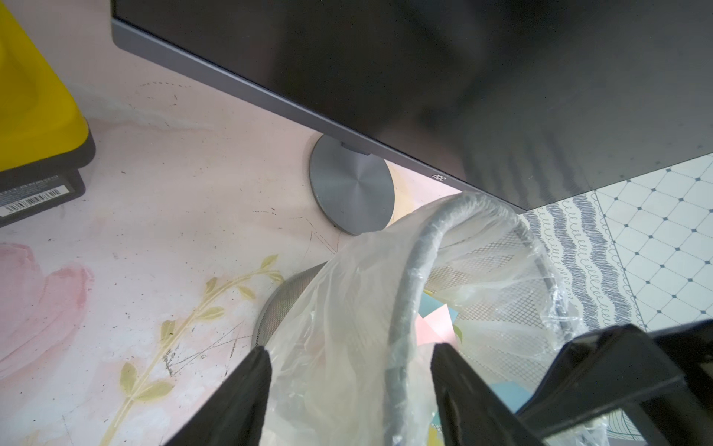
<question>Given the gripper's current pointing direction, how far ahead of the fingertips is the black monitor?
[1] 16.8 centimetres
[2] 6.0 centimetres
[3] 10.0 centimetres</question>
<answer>[1] 16.8 centimetres</answer>
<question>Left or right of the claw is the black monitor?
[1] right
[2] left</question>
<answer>[1] right</answer>
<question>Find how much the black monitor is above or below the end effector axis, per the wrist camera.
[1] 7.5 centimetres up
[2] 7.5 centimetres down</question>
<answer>[1] 7.5 centimetres up</answer>
